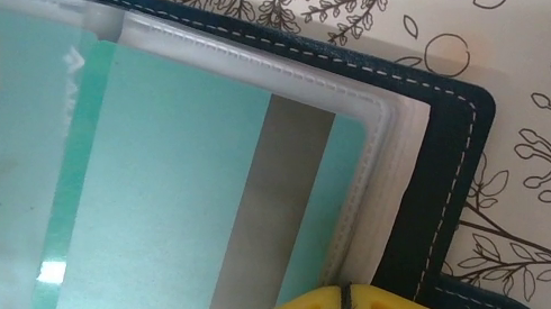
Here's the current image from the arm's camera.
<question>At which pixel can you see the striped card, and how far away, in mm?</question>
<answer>(179, 208), 90 mm</answer>
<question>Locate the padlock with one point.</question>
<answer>Not in frame</answer>
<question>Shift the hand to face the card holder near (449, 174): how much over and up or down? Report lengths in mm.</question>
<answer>21 mm right / 28 mm up</answer>
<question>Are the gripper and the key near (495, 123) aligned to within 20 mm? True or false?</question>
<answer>Not found</answer>
